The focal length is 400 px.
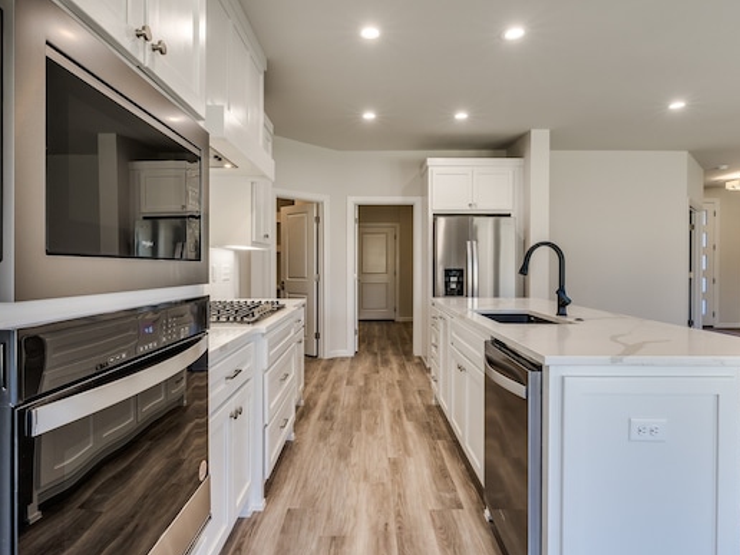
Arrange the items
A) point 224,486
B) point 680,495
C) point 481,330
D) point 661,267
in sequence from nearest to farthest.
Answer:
point 680,495 < point 224,486 < point 481,330 < point 661,267

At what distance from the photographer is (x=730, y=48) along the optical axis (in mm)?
2630

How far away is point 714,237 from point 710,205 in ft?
1.85

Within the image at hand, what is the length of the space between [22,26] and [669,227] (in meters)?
6.23

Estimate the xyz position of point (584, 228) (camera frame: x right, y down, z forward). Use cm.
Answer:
(272, -62, 514)

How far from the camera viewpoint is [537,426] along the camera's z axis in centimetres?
130

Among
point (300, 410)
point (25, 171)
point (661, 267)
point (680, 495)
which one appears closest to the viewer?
point (25, 171)

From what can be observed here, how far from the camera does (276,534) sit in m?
1.74

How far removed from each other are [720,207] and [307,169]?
7.36 metres

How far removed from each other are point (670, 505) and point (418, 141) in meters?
4.15

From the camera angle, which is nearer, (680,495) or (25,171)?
(25,171)

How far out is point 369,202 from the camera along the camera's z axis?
5.16m

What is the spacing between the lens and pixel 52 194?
59 centimetres

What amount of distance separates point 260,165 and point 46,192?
1606 millimetres

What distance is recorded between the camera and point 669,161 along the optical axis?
16.8 feet

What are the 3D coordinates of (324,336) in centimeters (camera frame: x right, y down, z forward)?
(-56, 73, 502)

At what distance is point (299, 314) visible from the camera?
9.47 feet

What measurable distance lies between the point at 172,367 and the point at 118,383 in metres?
0.18

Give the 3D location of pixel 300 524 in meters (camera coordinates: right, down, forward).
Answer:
(-0.31, 1.10, 1.81)

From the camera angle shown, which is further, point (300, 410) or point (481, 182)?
point (481, 182)

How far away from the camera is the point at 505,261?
423 centimetres

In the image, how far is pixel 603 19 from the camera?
231 centimetres

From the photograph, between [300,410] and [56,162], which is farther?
[300,410]
